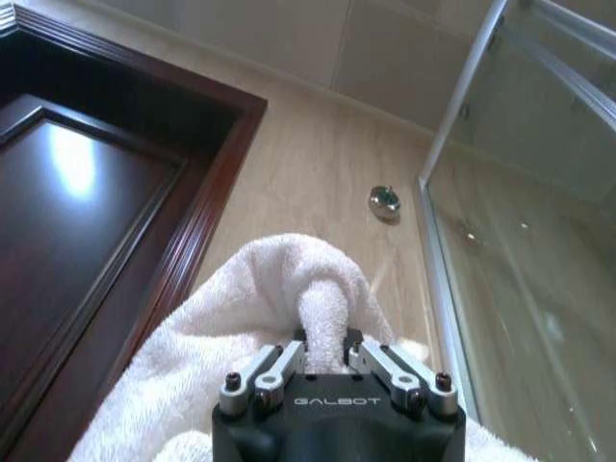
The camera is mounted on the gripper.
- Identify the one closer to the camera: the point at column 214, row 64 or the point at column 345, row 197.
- the point at column 345, row 197
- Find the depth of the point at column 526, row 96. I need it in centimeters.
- 64.7 cm
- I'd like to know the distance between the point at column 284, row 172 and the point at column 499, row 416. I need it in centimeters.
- 64.9 cm
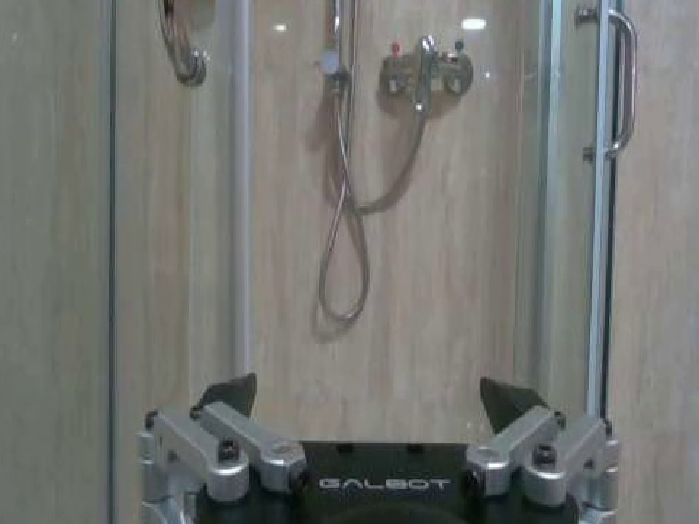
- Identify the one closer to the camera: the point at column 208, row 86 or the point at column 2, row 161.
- the point at column 208, row 86
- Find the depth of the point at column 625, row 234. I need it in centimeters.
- 101.2 cm
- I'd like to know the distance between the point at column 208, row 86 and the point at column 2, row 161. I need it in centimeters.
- 44.8 cm
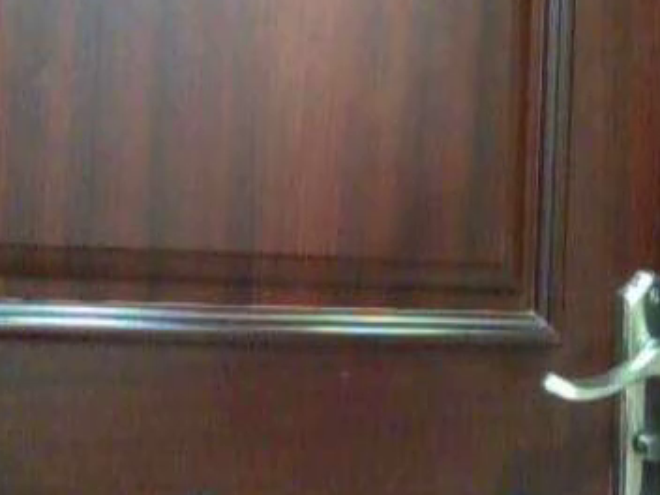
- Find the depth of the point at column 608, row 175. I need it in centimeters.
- 47.4 cm
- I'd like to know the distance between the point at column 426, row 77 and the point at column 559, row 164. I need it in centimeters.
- 11.4 cm
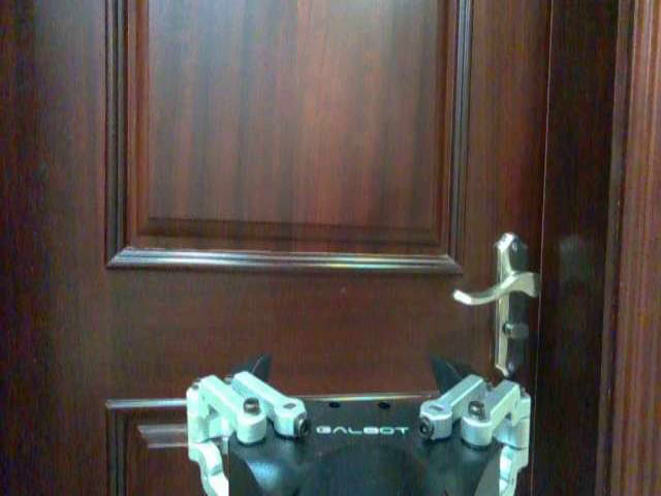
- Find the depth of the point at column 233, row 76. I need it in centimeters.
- 42.1 cm
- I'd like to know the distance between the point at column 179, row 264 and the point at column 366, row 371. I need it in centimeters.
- 26.4 cm
